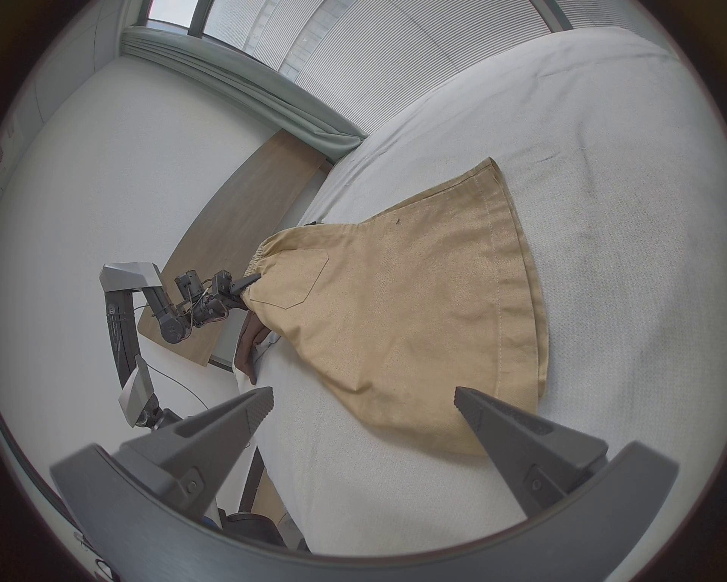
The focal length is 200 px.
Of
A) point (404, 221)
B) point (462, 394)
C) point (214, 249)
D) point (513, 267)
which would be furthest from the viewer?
point (214, 249)

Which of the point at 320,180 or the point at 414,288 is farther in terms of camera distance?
the point at 320,180

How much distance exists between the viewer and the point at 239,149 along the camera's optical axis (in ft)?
3.008

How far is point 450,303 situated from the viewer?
0.149 meters

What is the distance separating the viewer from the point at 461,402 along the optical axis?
8.3 cm

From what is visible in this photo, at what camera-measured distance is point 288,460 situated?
0.677 ft

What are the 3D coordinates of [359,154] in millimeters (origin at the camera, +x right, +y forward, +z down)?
(-16, 843, -671)

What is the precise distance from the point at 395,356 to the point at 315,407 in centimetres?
14.0

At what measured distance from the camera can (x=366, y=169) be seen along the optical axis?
22.55 inches

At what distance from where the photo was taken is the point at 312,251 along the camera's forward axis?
344 millimetres

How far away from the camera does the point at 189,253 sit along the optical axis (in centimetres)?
74.2

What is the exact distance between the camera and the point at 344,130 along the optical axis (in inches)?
39.63

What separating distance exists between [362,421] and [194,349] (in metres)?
0.965

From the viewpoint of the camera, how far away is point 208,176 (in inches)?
32.02

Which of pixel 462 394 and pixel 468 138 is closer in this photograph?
pixel 462 394

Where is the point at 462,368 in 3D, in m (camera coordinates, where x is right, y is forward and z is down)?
(0.066, 0.115, 0.050)

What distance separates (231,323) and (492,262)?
1.046m

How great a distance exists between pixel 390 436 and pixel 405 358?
0.217 feet

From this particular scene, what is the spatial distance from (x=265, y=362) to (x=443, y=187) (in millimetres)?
505

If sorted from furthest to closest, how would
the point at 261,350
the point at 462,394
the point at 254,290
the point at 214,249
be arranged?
the point at 214,249
the point at 261,350
the point at 254,290
the point at 462,394

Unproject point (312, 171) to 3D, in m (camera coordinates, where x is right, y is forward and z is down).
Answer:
(-0.335, 1.166, -0.804)

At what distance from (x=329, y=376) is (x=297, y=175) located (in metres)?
1.290
